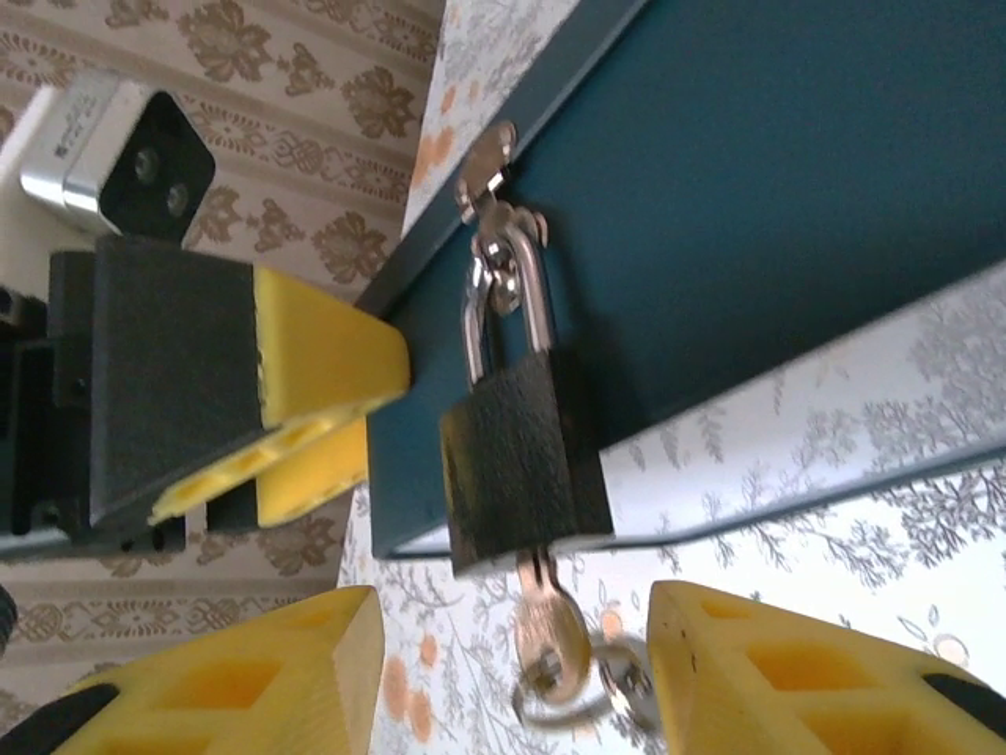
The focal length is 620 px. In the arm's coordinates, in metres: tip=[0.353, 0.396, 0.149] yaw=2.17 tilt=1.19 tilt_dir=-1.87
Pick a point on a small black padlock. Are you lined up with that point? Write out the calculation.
Small black padlock: pixel (524, 456)
Going straight down, the gripper lands at: (933, 605)
Error right in the image ≈ 0.009 m (measured in the arm's xy plane; from this camera angle, the point appears left of the landing spot)
Error up in the image ≈ 0.022 m
Image right, in the arm's axes = (cos(yaw), sin(yaw)) = (cos(2.17), sin(2.17)) = (-0.564, 0.826)
Image up, in the arm's axes = (-sin(yaw), cos(yaw)) = (-0.826, -0.564)
Move = error right × image right + error up × image up = 0.009 × (-0.564, 0.826) + 0.022 × (-0.826, -0.564) = (-0.023, -0.005) m
Target = tip + move = (0.353, 0.396) + (-0.023, -0.005) = (0.330, 0.391) m
Length of the move = √((-0.023)² + (-0.005)²) = 0.024 m
Lined up (within 0.02 m)? 0.024 ≥ 0.02, so no
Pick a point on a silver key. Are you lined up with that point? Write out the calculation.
Silver key: pixel (549, 629)
Going straight down, the gripper lands at: (933, 605)
Error right in the image ≈ 0.007 m (measured in the arm's xy plane; from this camera angle, the point appears left of the landing spot)
Error up in the image ≈ -0.002 m
Image right, in the arm's axes = (cos(yaw), sin(yaw)) = (cos(2.17), sin(2.17)) = (-0.564, 0.826)
Image up, in the arm's axes = (-sin(yaw), cos(yaw)) = (-0.826, -0.564)
Move = error right × image right + error up × image up = 0.007 × (-0.564, 0.826) + (-0.002) × (-0.826, -0.564) = (-0.002, 0.007) m
Target = tip + move = (0.353, 0.396) + (-0.002, 0.007) = (0.351, 0.403) m
Length of the move = √((-0.002)² + 0.007²) = 0.007 m
Lined up (within 0.02 m)? 0.007 < 0.02, so yes
